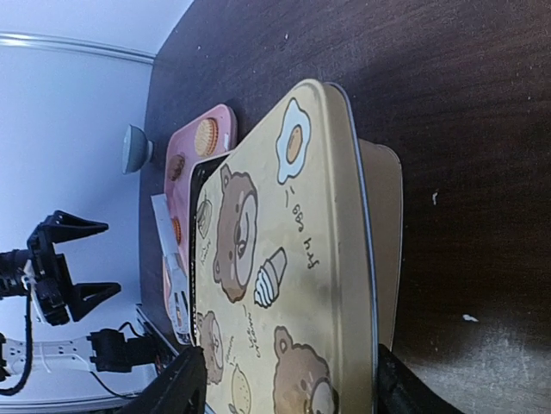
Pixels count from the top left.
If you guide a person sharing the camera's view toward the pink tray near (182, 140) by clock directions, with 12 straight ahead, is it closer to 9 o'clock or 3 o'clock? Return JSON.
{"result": "9 o'clock"}
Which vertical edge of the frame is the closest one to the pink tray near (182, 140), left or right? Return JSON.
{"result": "left"}
